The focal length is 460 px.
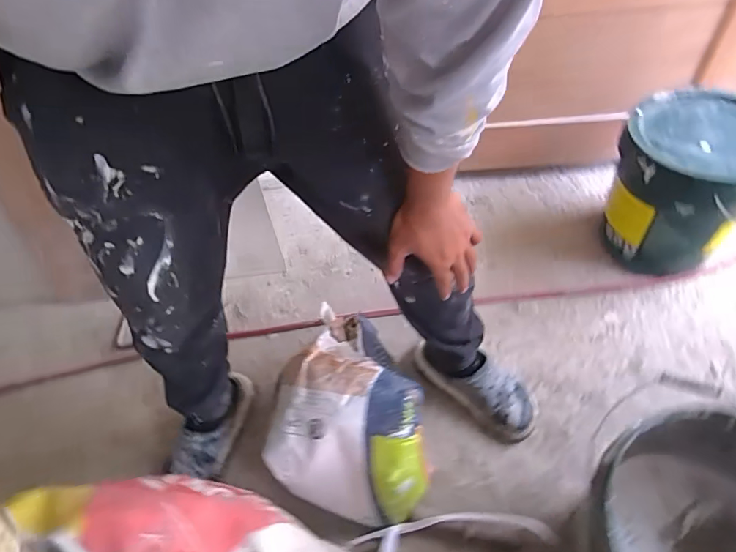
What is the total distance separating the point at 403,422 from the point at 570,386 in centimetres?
44.2

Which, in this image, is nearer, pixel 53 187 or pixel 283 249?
pixel 53 187

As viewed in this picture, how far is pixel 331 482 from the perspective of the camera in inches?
29.31

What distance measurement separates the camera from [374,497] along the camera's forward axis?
29.27 inches

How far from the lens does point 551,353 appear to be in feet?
3.30

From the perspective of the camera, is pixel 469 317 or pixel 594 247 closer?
pixel 469 317

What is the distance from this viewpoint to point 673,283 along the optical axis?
1.05 meters

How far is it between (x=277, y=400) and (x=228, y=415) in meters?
0.14

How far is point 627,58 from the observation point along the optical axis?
108.3cm

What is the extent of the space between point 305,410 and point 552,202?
0.93 m

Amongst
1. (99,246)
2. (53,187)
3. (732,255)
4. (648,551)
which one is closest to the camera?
(53,187)

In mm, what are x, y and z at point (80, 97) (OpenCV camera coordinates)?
(-267, -166, 440)

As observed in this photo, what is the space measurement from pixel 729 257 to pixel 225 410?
3.981 ft

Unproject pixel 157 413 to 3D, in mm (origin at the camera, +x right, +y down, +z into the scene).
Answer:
(-469, 307, 1054)

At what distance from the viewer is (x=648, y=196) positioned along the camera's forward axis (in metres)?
0.94

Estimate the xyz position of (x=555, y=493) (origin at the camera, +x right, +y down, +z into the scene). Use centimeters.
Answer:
(33.9, 39.1, 82.0)

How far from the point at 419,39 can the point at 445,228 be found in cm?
28.0

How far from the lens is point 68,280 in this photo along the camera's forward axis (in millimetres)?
1181

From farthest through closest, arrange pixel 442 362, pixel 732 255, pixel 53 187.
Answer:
1. pixel 732 255
2. pixel 442 362
3. pixel 53 187

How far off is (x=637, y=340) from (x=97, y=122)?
104.6 centimetres

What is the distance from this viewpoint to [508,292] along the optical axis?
1.15 meters

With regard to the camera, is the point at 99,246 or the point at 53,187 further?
the point at 99,246

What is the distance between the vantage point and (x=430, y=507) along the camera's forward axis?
2.728 ft
